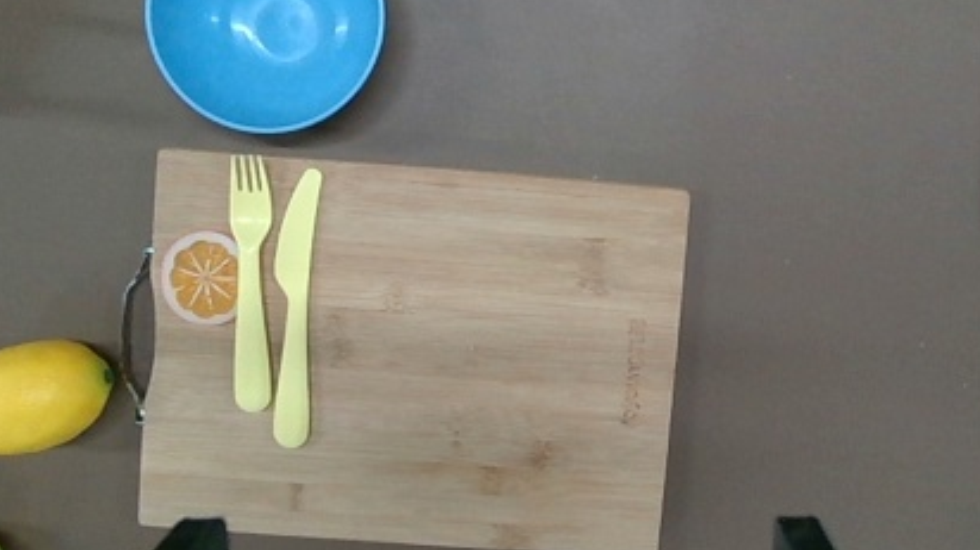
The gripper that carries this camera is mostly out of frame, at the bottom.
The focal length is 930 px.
1. Hey, is the cutting board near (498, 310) within 20 cm of your fingertips right now?
(A) Yes
(B) No
(B) No
